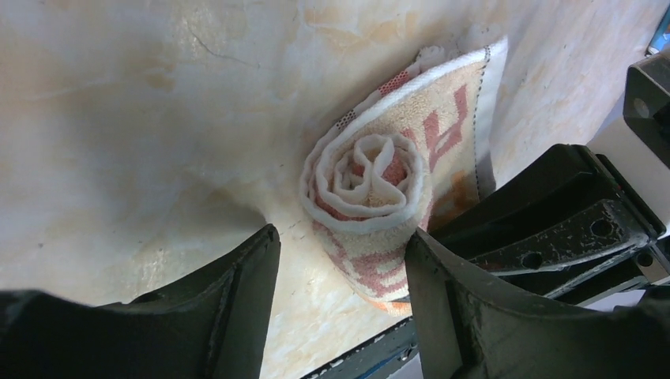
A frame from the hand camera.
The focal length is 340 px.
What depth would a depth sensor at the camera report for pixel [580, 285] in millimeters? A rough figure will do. Looks like 180 millimetres.
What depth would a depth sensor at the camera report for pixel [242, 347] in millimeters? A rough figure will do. Looks like 93 millimetres.
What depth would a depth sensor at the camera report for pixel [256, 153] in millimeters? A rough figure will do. Looks like 127 millimetres.
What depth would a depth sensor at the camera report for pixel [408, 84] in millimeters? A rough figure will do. Looks like 140 millimetres.
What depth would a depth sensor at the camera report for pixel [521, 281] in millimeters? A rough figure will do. Looks like 184 millimetres.
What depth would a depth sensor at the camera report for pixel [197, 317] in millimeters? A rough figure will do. Looks like 64 millimetres.
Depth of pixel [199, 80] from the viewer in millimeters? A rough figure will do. Looks like 100 millimetres.
